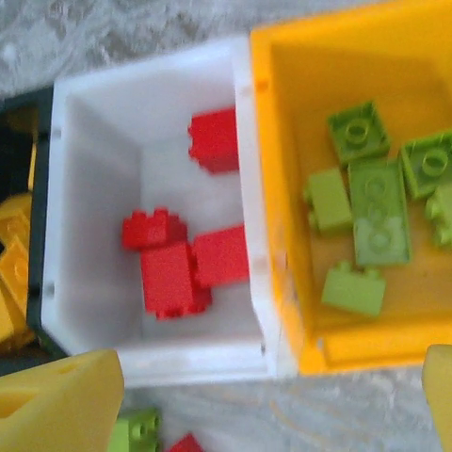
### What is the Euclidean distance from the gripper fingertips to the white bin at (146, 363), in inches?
5.4 inches

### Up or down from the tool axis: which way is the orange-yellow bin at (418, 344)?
down

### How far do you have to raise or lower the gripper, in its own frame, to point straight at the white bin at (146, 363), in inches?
down by 3.3 inches

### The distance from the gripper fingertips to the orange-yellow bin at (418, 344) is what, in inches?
4.3 inches

